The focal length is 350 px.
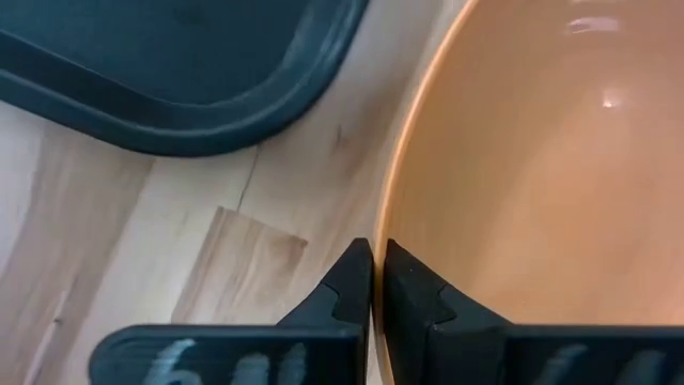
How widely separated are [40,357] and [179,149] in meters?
0.112

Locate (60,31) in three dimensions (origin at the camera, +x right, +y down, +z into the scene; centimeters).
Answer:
(-11.2, -6.5, 13.5)

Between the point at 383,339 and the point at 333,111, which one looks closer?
the point at 383,339

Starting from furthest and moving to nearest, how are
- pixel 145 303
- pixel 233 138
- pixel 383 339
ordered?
pixel 145 303, pixel 233 138, pixel 383 339

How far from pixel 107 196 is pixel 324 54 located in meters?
0.109

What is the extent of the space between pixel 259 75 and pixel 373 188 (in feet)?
0.243

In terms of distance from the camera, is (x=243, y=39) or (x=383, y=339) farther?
(x=243, y=39)

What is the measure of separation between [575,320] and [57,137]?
0.240m

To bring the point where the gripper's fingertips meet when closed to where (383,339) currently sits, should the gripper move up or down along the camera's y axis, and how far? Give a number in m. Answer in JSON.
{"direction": "down", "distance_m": 0.018}

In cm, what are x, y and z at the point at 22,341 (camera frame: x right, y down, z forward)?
(-13.6, 6.2, 14.5)

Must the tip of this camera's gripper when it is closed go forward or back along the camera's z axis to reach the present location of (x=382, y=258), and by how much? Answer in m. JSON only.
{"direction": "back", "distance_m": 0.018}

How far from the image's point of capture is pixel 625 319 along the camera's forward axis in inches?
6.58

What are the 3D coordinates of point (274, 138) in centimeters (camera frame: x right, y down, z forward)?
(-3.2, -2.6, 15.8)

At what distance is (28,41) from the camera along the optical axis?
0.439ft

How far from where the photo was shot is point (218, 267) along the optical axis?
159 millimetres

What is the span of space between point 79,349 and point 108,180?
0.249ft

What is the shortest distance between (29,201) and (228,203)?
0.078 meters

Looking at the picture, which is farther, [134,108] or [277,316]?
[277,316]

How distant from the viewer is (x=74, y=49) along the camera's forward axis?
0.450 feet

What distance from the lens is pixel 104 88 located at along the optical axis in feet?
0.453

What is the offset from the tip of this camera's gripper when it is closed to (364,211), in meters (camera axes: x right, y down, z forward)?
(0.000, -0.011, 0.061)

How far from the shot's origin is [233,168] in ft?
0.511

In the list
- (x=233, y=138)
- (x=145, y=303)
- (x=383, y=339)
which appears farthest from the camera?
(x=145, y=303)

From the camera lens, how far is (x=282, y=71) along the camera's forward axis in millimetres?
152

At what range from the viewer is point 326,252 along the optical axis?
16.9cm

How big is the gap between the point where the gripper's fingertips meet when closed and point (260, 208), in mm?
72

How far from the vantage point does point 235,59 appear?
150mm
